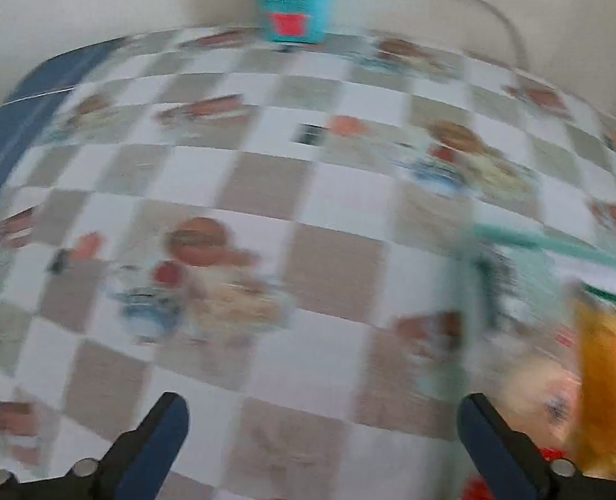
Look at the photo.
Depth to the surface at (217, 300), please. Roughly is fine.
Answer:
Roughly 221 millimeters
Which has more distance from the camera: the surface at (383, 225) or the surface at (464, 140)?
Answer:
The surface at (464, 140)
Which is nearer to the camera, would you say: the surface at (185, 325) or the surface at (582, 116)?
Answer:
The surface at (185, 325)
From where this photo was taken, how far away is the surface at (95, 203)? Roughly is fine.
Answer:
Roughly 270 millimeters
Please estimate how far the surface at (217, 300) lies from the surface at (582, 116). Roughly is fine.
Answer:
Roughly 493 millimeters
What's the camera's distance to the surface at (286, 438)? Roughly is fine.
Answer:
Roughly 178 millimeters
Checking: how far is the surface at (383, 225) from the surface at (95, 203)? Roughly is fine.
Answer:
Roughly 253 millimeters
